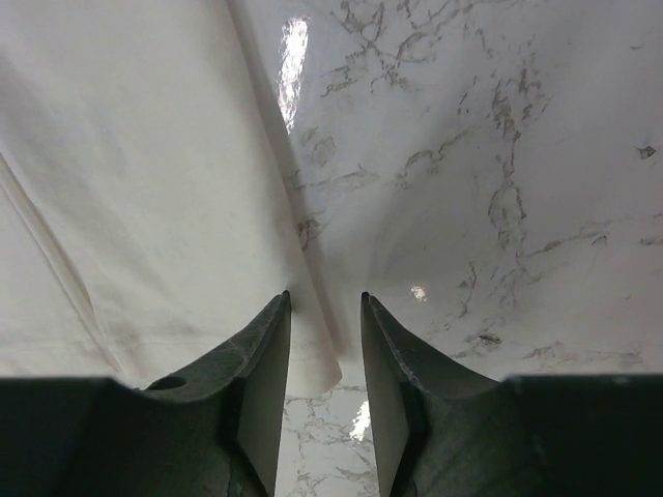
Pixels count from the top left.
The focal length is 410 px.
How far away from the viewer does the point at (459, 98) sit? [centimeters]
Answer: About 12 cm.
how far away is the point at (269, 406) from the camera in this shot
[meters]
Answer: About 0.10 m.
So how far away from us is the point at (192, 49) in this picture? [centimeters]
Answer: About 13 cm.
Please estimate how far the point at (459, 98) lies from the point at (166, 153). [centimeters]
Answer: About 11 cm.
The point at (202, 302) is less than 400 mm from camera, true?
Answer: Yes.
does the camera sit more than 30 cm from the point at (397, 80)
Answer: No.
